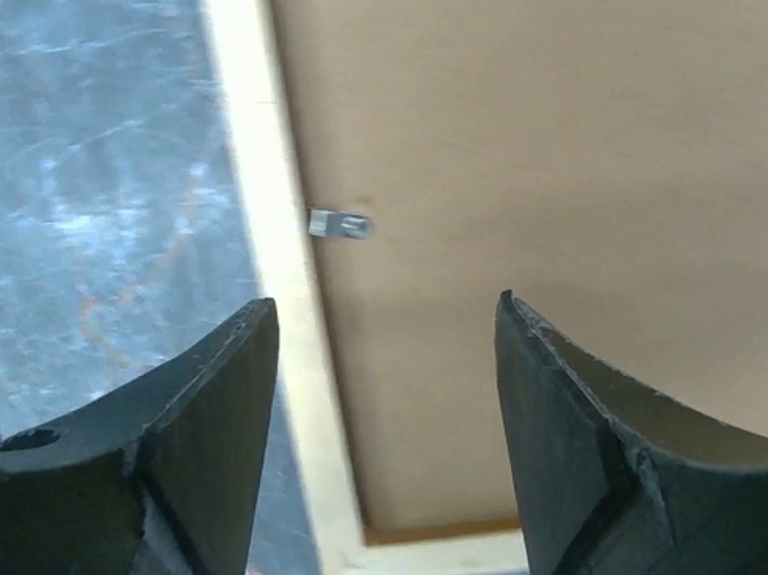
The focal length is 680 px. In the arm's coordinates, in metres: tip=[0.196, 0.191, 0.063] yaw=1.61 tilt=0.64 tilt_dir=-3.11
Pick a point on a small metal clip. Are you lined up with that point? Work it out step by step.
Small metal clip: pixel (334, 224)
Spot straight below the gripper: (388, 251)
Error right in the picture: about -0.016 m
Error up in the picture: about 0.008 m
Picture right, in the arm's axes = (cos(yaw), sin(yaw)) = (cos(1.61), sin(1.61)) = (-0.039, 0.999)
Picture up, in the arm's axes = (-sin(yaw), cos(yaw)) = (-0.999, -0.039)
Move = error right * picture right + error up * picture up = -0.016 * (-0.039, 0.999) + 0.008 * (-0.999, -0.039) = (-0.007, -0.016) m
Target = tip + move = (0.196, 0.191) + (-0.007, -0.016) = (0.189, 0.175) m
Distance to move = sqrt((-0.007)^2 + (-0.016)^2) = 0.017 m
Lined up (within 0.02 m)? 0.017 < 0.02, so yes
